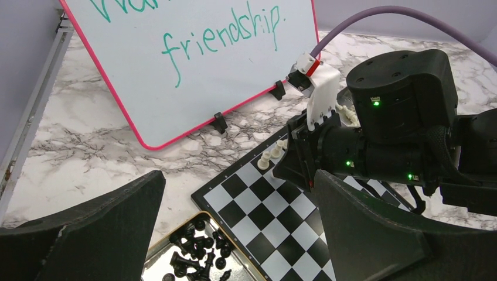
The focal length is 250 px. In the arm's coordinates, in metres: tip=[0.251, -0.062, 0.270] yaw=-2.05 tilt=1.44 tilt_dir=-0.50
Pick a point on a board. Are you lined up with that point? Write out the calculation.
Board: pixel (190, 55)
Where the gripper would land if lowered straight down: (216, 250)
Gap right in the picture ≈ -0.062 m
Gap up in the picture ≈ 0.267 m
Picture right, in the arm's axes = (cos(yaw), sin(yaw)) = (cos(-2.05), sin(-2.05)) = (-0.461, -0.887)
Picture up, in the arm's axes = (-sin(yaw), cos(yaw)) = (0.887, -0.461)
Move = gap right × picture right + gap up × picture up = -0.062 × (-0.461, -0.887) + 0.267 × (0.887, -0.461) = (0.265, -0.068) m
Target = tip + move = (0.251, -0.062) + (0.265, -0.068) = (0.516, -0.130) m
Length of the move = √(0.265² + (-0.068)²) = 0.274 m
Lined up (within 0.02 m)? 0.274 ≥ 0.02, so no
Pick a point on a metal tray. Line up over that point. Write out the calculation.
Metal tray: pixel (157, 267)
Where the gripper would land if lowered straight down: (216, 250)
Gap right in the picture ≈ -0.077 m
Gap up in the picture ≈ -0.023 m
Picture right, in the arm's axes = (cos(yaw), sin(yaw)) = (cos(-2.05), sin(-2.05)) = (-0.461, -0.887)
Picture up, in the arm's axes = (-sin(yaw), cos(yaw)) = (0.887, -0.461)
Move = gap right × picture right + gap up × picture up = -0.077 × (-0.461, -0.887) + (-0.023) × (0.887, -0.461) = (0.015, 0.079) m
Target = tip + move = (0.251, -0.062) + (0.015, 0.079) = (0.266, 0.017) m
Length of the move = √(0.015² + 0.079²) = 0.080 m
Lined up to begin with (within 0.02 m)? 0.080 ≥ 0.02, so no
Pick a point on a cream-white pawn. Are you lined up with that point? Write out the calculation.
Cream-white pawn: pixel (263, 163)
Where the gripper would land if lowered straight down: (216, 250)
Gap right in the picture ≈ 0.068 m
Gap up in the picture ≈ 0.132 m
Picture right, in the arm's axes = (cos(yaw), sin(yaw)) = (cos(-2.05), sin(-2.05)) = (-0.461, -0.887)
Picture up, in the arm's axes = (-sin(yaw), cos(yaw)) = (0.887, -0.461)
Move = gap right × picture right + gap up × picture up = 0.068 × (-0.461, -0.887) + 0.132 × (0.887, -0.461) = (0.086, -0.121) m
Target = tip + move = (0.251, -0.062) + (0.086, -0.121) = (0.337, -0.183) m
Length of the move = √(0.086² + (-0.121)²) = 0.148 m
Lined up (within 0.02 m)? 0.148 ≥ 0.02, so no
